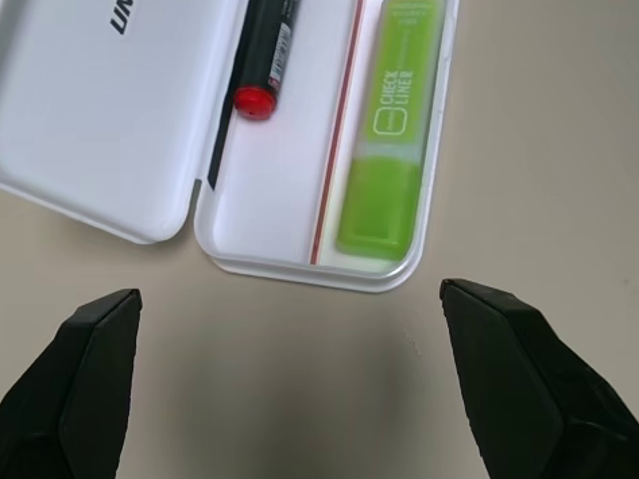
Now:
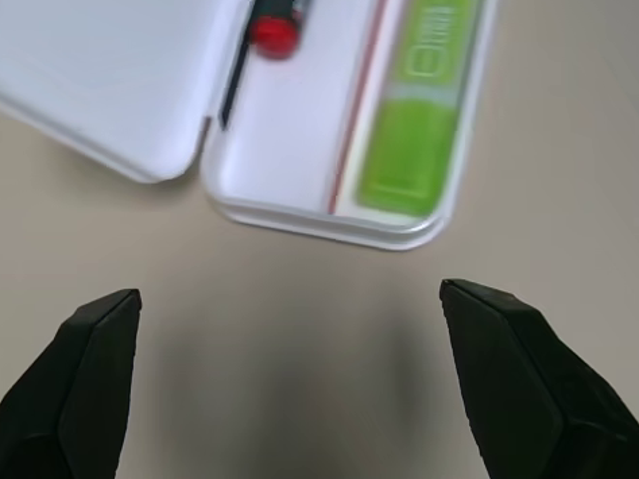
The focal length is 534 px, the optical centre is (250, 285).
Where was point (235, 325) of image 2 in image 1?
[232, 369]
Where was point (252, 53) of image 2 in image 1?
[235, 117]
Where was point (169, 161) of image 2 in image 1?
[162, 223]
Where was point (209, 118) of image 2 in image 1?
[198, 180]
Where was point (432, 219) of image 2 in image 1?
[404, 263]
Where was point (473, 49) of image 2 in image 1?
[432, 108]
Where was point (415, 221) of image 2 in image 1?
[390, 266]
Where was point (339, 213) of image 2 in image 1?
[320, 263]
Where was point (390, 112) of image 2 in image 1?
[360, 169]
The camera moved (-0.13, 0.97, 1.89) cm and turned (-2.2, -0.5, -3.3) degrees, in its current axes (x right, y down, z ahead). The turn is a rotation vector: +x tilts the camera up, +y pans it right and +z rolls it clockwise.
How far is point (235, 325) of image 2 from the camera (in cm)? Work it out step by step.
Same point in image 1: (232, 369)
Lens distortion: small
Without the rotation = (232, 369) rotated by (2.2, 0.5, 3.3) degrees = (233, 347)
Shift in y = 347 - 325 = 22 px
Pixels from centre = 347 - 285 = 62 px
Depth = (focal length × move down - pixels from centre × move ahead) / shift = (534 × 0.97 - 62 × 1.89) / 22 = (517.98 - 117.18) / 22 = 400.8 / 22 = 18.2 cm
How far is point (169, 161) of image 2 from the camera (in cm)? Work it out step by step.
Same point in image 1: (162, 223)
Lens distortion: small
Without the rotation = (162, 223) rotated by (2.2, 0.5, 3.3) degrees = (171, 197)
Shift in y = 197 - 161 = 36 px
Pixels from centre = 197 - 285 = -88 px
Depth = (focal length × move down - pixels from centre × move ahead) / shift = (534 × 0.97 - (-88) × 1.89) / 36 = (517.98 - (-166.32)) / 36 = 684.3 / 36 = 19.0 cm
